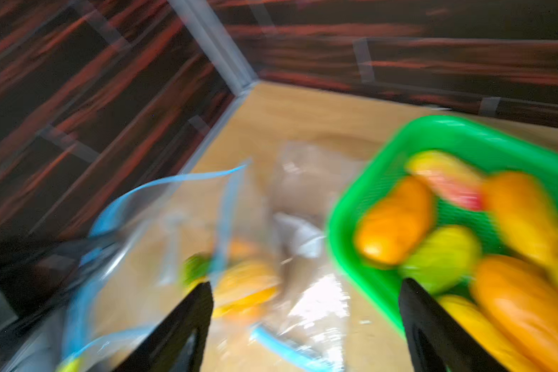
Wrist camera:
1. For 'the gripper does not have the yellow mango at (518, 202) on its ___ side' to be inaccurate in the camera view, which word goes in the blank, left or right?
right
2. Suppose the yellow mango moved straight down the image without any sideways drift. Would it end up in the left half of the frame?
no
